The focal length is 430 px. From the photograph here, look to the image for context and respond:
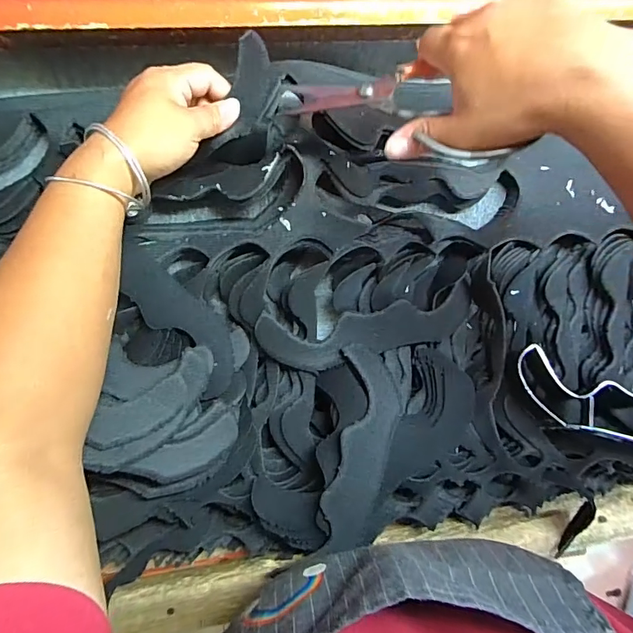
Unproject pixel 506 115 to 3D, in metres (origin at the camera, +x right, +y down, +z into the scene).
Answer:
(0.111, -0.117, 0.253)

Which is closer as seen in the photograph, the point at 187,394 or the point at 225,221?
the point at 187,394

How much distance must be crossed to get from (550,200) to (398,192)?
6.25 inches

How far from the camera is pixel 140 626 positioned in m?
0.37

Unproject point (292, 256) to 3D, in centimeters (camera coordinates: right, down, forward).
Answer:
(-2.4, -6.2, 44.5)

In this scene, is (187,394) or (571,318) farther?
(571,318)

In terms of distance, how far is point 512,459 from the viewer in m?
0.41

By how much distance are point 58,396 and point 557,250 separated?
484 mm

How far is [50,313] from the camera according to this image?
10.51 inches

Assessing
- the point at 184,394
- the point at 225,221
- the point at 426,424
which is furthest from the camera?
the point at 225,221

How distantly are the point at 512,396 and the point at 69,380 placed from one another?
39.1 centimetres

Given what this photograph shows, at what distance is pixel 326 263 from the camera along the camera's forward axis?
0.39 m

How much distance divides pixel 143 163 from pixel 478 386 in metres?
0.37

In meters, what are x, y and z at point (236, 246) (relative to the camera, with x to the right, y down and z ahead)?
(-0.073, -0.064, 0.396)

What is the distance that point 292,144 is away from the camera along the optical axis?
1.252 feet

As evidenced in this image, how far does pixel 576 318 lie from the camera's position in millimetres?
464

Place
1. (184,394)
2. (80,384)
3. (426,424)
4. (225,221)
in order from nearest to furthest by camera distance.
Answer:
(80,384) → (184,394) → (426,424) → (225,221)

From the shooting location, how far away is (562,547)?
1.359 feet

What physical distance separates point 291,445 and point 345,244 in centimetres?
18.8

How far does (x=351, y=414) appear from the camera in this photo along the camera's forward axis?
38.5 cm

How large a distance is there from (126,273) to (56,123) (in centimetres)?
15.6

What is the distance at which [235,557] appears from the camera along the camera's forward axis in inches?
16.38
